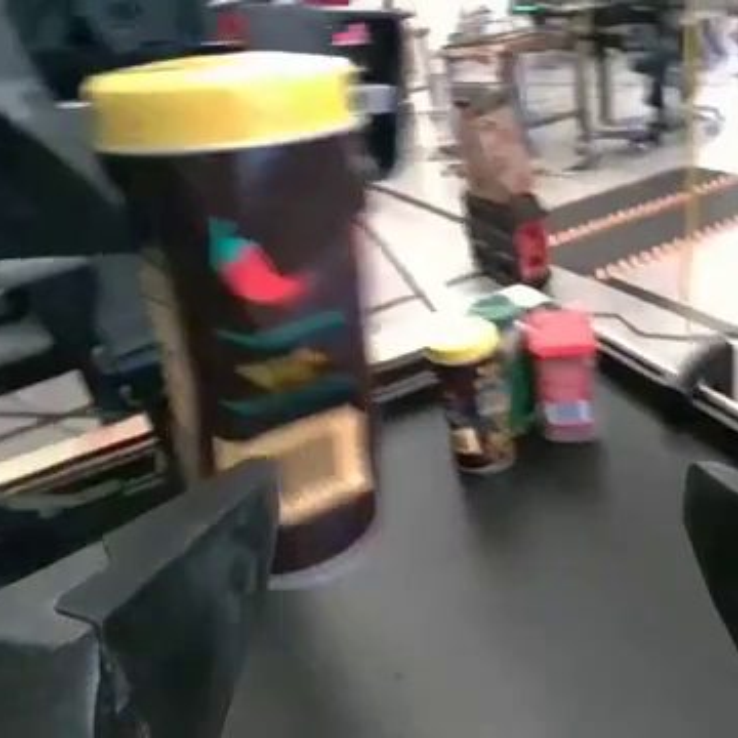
- Compared with the jaws, is the red-lidded jar at x=560, y=374 on the left or the right?
- Right, as far as I can tell.
- the held jar at x=251, y=308 less than 8.3 centimeters from the end effector fingertips
- yes
- From the tips of the fingers, how far forward along the approach axis is the red-lidded jar at x=560, y=374 in centimeters?
- 37.5 centimeters from the fingertips.
- Along the gripper's pointing direction, how far is the fingertip plane from the yellow-lidded jar at x=472, y=394 in centimeters?
- Estimated 35.6 centimeters.
